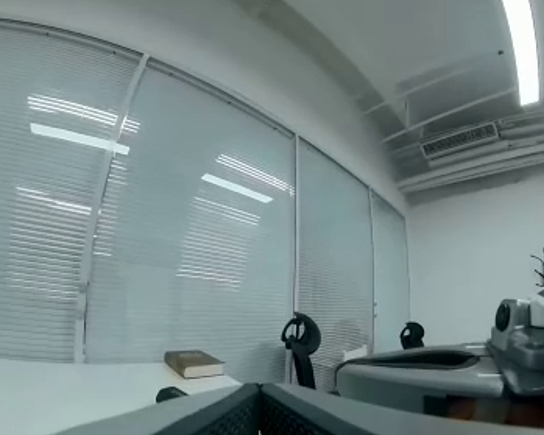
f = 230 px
What distance separates the spot at (x=457, y=183) from the camera? [cm] ~303cm
Determine whether the spot at (x=356, y=298) is located at a distance greater than 86cm from the camera. Yes
Can you see whether the spot at (x=97, y=236) or the spot at (x=401, y=172) is farther from the camera? The spot at (x=401, y=172)
